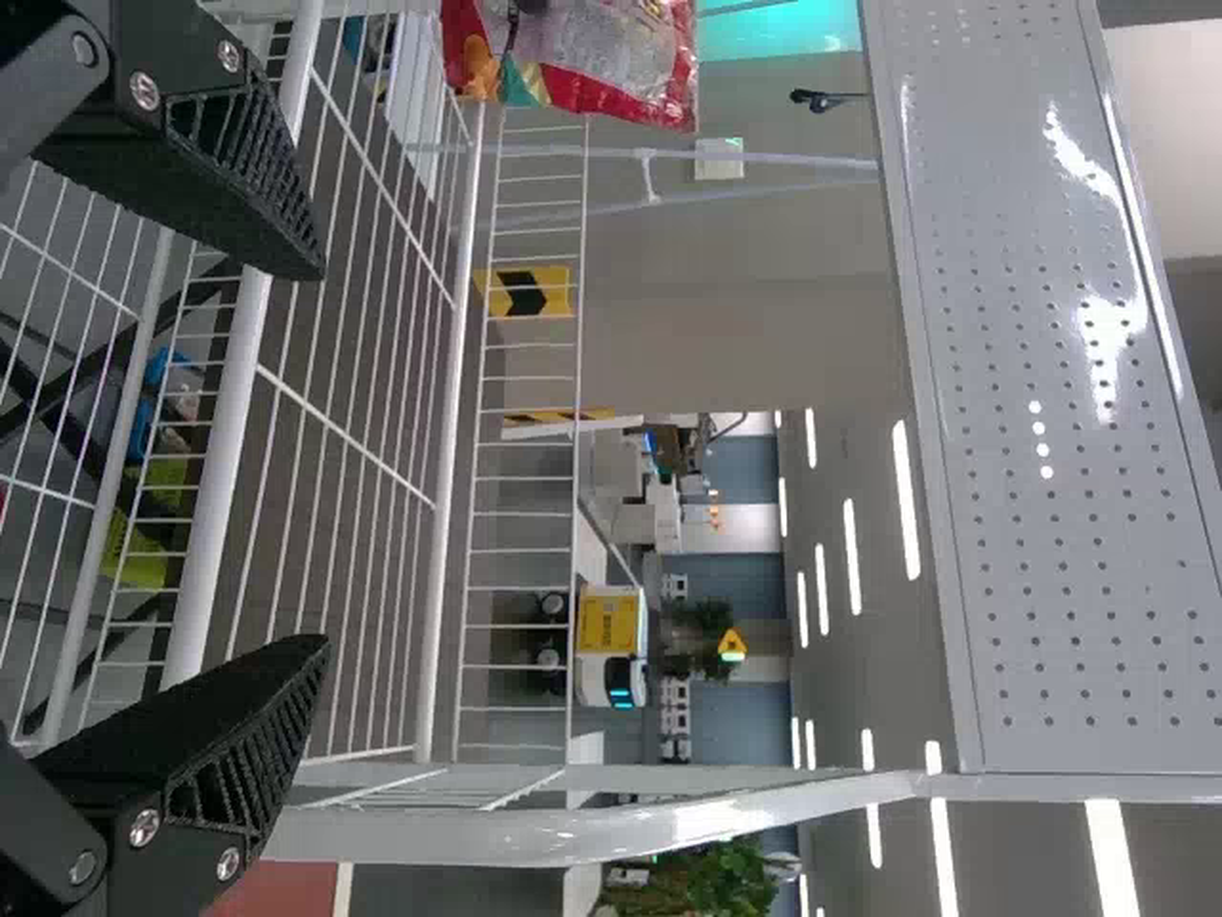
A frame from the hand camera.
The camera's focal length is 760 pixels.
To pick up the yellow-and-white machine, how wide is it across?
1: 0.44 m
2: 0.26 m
1
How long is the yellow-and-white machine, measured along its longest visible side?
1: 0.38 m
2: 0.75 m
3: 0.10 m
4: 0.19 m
2
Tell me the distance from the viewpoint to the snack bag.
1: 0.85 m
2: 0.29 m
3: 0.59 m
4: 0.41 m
3
